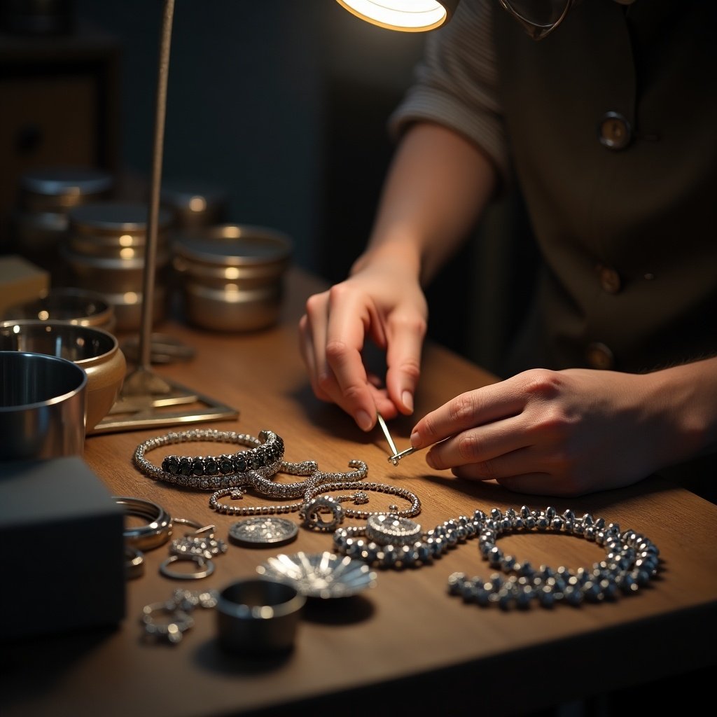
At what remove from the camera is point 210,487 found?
2.71ft

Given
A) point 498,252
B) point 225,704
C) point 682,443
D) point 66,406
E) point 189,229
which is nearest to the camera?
point 225,704

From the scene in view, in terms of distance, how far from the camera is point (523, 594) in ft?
2.20

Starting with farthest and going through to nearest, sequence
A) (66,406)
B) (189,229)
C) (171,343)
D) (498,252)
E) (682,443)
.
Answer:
(498,252) > (189,229) > (171,343) > (682,443) > (66,406)

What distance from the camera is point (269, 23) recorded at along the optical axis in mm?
2801

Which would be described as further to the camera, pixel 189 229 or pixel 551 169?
pixel 189 229

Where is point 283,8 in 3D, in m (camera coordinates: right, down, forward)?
(-0.21, -0.98, 2.81)

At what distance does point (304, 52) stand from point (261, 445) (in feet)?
7.29

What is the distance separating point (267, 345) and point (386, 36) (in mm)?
1658

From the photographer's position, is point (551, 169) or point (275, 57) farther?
point (275, 57)

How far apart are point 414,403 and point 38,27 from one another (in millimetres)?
1210

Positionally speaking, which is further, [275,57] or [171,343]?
[275,57]

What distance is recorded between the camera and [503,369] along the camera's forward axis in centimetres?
158

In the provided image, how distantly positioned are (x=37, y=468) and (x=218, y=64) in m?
2.28

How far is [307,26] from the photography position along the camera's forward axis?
112 inches

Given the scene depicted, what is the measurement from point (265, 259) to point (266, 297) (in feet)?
0.15

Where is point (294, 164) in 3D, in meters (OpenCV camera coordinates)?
(-0.19, -0.57, 2.95)

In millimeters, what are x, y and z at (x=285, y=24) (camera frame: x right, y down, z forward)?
(-207, -943, 2828)

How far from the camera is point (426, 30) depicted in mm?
838

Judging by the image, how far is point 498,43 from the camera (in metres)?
1.22

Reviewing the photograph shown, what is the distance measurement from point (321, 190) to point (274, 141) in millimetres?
200

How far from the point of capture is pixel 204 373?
1097mm

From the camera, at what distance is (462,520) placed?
0.77 meters
